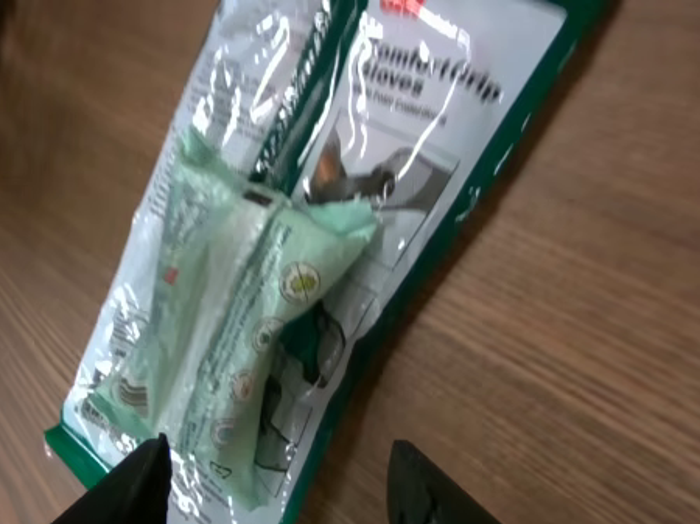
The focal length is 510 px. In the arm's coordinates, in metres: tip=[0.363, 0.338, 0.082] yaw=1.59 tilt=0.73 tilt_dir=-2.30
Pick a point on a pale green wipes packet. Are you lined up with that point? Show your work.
Pale green wipes packet: at (257, 254)
Going straight down, the gripper lands at: (424, 392)
Gap right in the picture ≈ -0.039 m
Gap up in the picture ≈ 0.045 m
Picture right, in the arm's axes = (cos(yaw), sin(yaw)) = (cos(1.59), sin(1.59)) = (-0.019, 1.000)
Picture up, in the arm's axes = (-sin(yaw), cos(yaw)) = (-1.000, -0.019)
Move = gap right × picture right + gap up × picture up = -0.039 × (-0.019, 1.000) + 0.045 × (-1.000, -0.019) = (-0.044, -0.040) m
Goal = tip + move = (0.363, 0.338) + (-0.044, -0.040) = (0.319, 0.298) m
Length of the move = √((-0.044)² + (-0.040)²) = 0.059 m
Lined up (within 0.02 m)? 0.059 ≥ 0.02, so no
